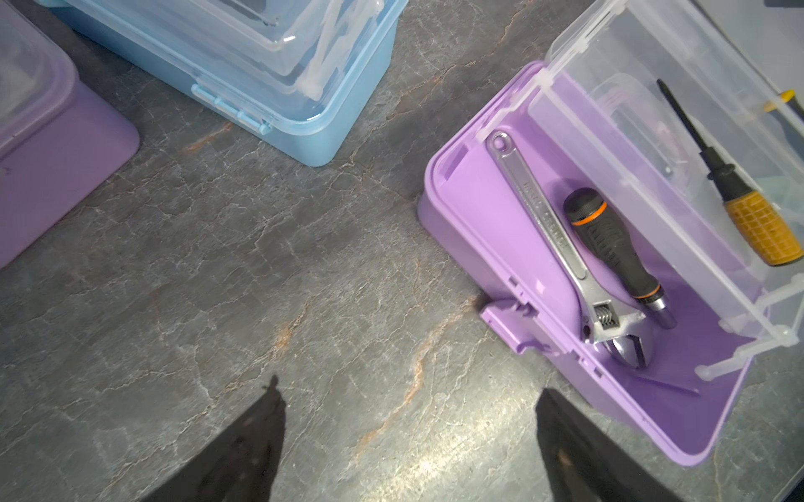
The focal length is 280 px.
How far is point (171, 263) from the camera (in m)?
0.222
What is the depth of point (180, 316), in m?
0.216
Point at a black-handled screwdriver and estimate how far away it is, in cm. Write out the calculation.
Location: (608, 244)
Edge pixels: (571, 194), (667, 307)
Size in pixels = sqrt((667 - 571)^2 + (307 - 194)^2) = 148 px
Real size: about 13.0 cm
Distance = focal length * real size / size in pixels = 280 * 13.0 / 148 = 24.6 cm
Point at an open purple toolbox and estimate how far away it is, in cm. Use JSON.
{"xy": [491, 204], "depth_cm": 27.2}
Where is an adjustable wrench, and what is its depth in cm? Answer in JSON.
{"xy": [552, 234], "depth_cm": 26.9}
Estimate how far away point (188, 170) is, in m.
0.235
